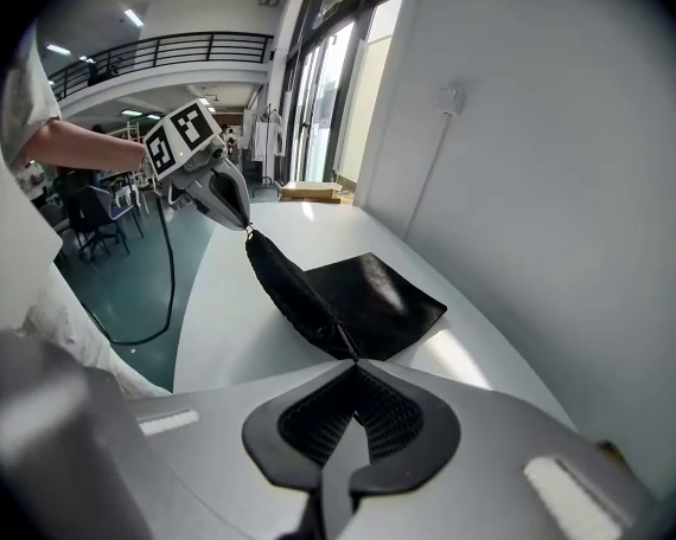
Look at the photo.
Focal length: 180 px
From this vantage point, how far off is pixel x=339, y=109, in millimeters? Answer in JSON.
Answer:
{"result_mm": 1364}
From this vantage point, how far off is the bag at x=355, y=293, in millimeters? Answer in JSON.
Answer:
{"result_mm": 357}
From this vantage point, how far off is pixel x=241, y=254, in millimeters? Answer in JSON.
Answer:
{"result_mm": 411}
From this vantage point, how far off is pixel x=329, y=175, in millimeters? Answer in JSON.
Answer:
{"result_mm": 1800}
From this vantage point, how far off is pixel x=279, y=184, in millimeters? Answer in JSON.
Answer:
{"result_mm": 3828}
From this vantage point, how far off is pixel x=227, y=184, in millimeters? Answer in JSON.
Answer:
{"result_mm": 251}
